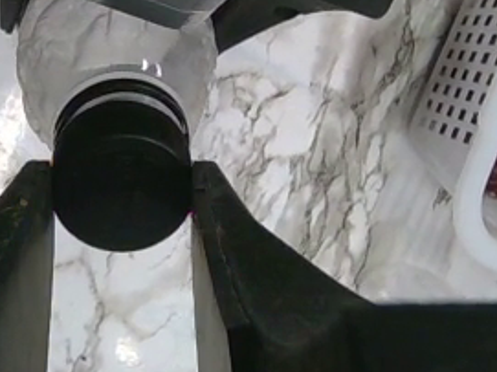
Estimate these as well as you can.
Moving the black cap @ column 120, row 156 away from the photo's centre by pushing: which side is the pusher on, left or right?
right

Which of the black cap @ column 120, row 156 or the bottle @ column 116, row 83 would a wiper moving downward from the image's top border reach sooner?
the bottle

